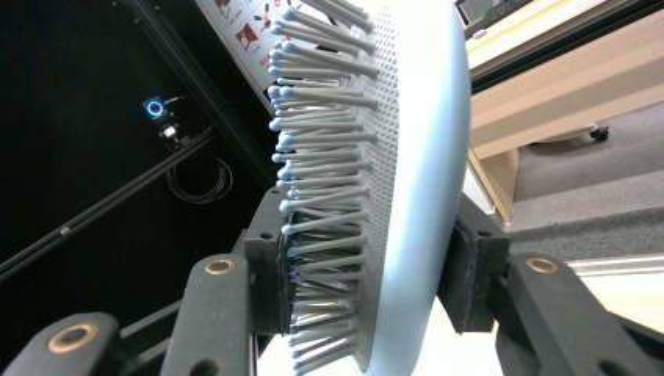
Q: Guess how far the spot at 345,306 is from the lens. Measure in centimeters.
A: Looks like 8.9 centimeters.
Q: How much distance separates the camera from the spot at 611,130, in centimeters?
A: It's about 152.6 centimeters away.
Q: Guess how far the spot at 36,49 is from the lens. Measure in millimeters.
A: I'd say 1092 millimeters.
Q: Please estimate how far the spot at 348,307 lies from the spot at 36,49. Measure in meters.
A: roughly 1.467 meters
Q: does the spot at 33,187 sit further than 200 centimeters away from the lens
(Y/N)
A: N.
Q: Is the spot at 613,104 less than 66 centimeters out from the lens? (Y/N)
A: N.
